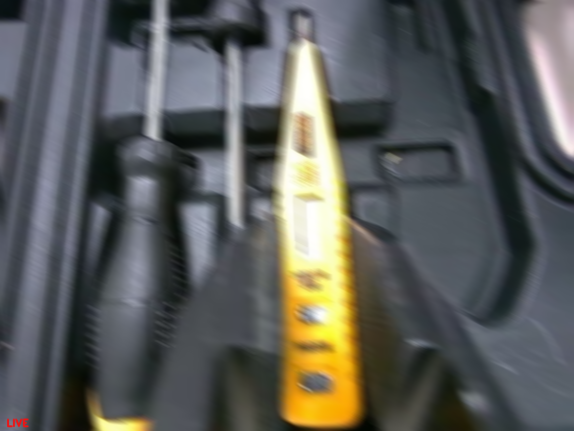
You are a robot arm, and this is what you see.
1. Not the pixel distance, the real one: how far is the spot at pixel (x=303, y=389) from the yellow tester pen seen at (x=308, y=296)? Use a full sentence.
Taking depth into account, the spot at pixel (x=303, y=389) and the yellow tester pen seen at (x=308, y=296) are 0.9 in apart.
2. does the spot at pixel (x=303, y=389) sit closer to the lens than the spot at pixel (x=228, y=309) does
No
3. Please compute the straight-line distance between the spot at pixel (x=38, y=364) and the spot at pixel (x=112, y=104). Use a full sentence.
In the real scene, the spot at pixel (x=38, y=364) and the spot at pixel (x=112, y=104) are separated by 3.3 in, point to point.
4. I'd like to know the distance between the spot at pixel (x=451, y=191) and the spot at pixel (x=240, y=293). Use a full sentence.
In the real scene, the spot at pixel (x=451, y=191) and the spot at pixel (x=240, y=293) are separated by 3.7 in, point to point.
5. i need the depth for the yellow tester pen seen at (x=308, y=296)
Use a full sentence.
The estimated depth of the yellow tester pen seen at (x=308, y=296) from the camera is 3.6 in.
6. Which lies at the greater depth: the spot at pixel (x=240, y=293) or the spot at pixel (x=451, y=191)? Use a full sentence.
Of the spot at pixel (x=240, y=293) and the spot at pixel (x=451, y=191), the more remote from the camera is the spot at pixel (x=451, y=191).
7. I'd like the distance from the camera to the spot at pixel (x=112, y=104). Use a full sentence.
Looking through the camera, the spot at pixel (x=112, y=104) is about 4.8 in away.
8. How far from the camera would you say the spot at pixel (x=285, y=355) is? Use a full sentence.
Seen from the camera, the spot at pixel (x=285, y=355) lies at a depth of 3.4 in.
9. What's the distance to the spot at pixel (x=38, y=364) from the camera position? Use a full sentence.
From where the picture was taken, the spot at pixel (x=38, y=364) is about 3.6 in away.
